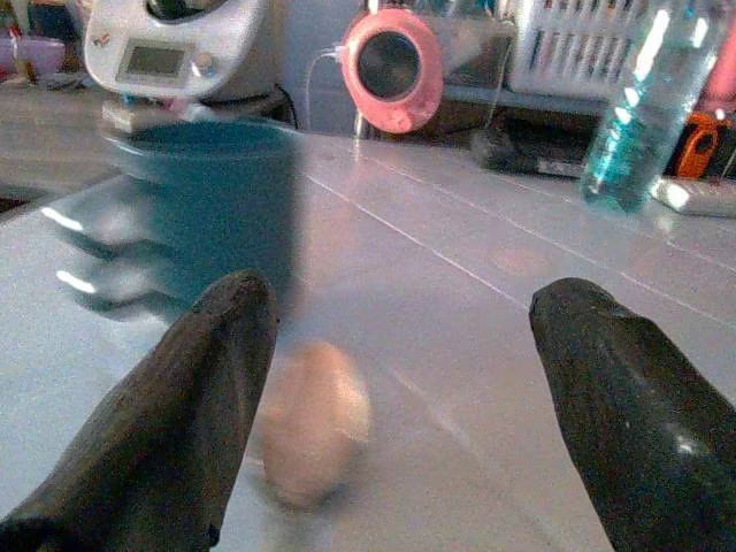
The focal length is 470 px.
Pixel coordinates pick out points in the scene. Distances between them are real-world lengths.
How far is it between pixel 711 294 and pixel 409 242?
21.1 cm

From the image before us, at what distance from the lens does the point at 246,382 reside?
0.267ft

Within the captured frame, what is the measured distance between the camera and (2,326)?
0.22 meters

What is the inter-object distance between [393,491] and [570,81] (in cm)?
59.6

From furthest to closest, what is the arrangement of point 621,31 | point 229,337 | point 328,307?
point 621,31 → point 328,307 → point 229,337

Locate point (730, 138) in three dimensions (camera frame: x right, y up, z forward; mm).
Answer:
(425, 156, 543)

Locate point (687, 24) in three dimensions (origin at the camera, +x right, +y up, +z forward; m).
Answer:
(0.259, 0.201, 0.378)

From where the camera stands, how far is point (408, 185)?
18.65 inches

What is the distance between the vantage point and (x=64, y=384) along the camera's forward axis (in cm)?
18.7

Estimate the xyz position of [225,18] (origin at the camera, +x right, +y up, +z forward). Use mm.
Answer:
(-221, 392, 718)

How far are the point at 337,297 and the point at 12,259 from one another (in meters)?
0.19

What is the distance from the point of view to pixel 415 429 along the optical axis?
0.18 metres

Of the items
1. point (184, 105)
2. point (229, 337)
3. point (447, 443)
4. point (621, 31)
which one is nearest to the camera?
point (229, 337)

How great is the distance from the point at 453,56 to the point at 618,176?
285 millimetres

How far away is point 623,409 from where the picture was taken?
6.6cm

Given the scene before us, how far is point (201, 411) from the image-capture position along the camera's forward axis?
0.06 m

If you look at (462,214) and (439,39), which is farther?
(439,39)

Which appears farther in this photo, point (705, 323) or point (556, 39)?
point (556, 39)

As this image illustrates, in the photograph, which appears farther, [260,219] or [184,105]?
[184,105]

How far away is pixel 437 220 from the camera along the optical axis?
15.30 inches

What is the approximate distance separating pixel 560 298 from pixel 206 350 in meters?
0.07

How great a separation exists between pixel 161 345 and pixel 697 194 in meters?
0.55

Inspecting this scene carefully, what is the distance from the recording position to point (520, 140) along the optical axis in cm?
56.2
